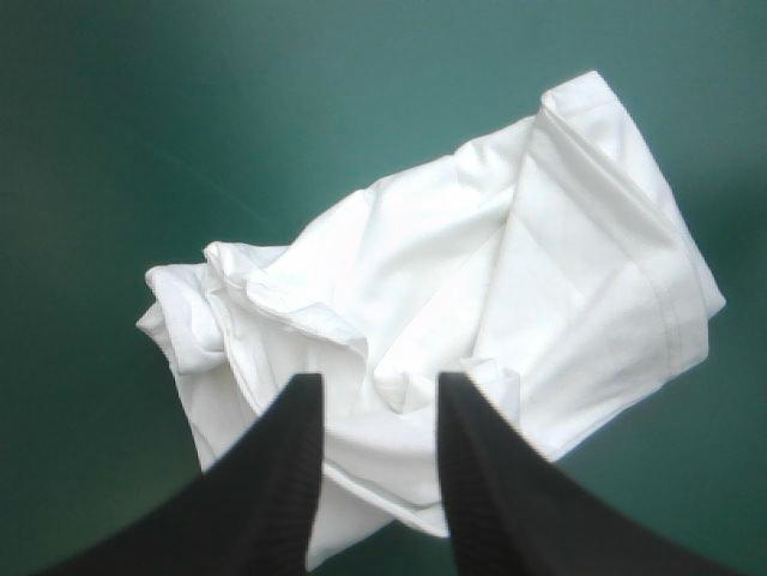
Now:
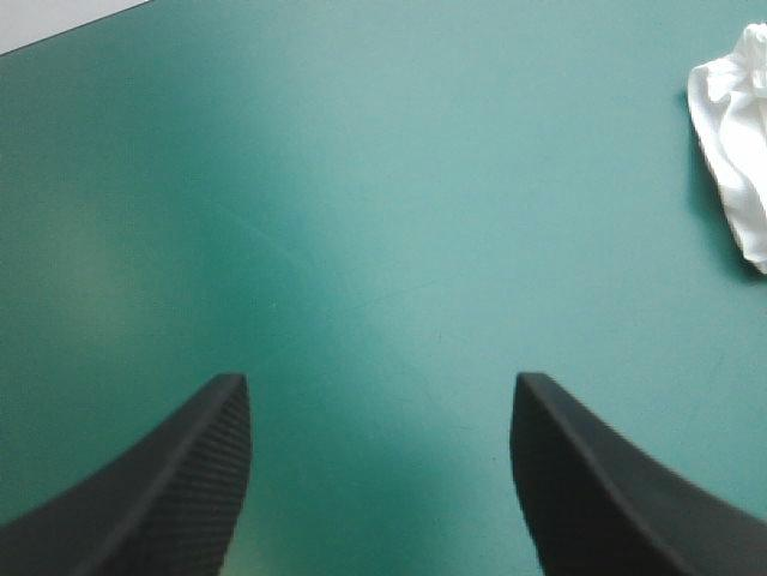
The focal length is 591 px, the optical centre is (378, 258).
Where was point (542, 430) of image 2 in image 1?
on the gripper
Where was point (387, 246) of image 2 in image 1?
[338, 170]
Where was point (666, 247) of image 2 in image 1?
[667, 154]
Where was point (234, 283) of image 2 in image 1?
[153, 224]
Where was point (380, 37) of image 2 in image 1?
out of view
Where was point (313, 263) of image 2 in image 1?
[249, 194]
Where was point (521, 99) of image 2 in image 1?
out of view
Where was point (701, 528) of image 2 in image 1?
on the gripper
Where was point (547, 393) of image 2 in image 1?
on the gripper
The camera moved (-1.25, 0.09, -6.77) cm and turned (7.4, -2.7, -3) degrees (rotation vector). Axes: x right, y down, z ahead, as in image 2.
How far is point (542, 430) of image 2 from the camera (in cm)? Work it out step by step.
Match in image 1: it moves with the camera, so can't triangulate
Estimated depth ~ 10.0 cm
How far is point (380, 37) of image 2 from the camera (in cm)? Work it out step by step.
Match in image 1: out of view, so can't triangulate
Estimated depth ~ 48.2 cm
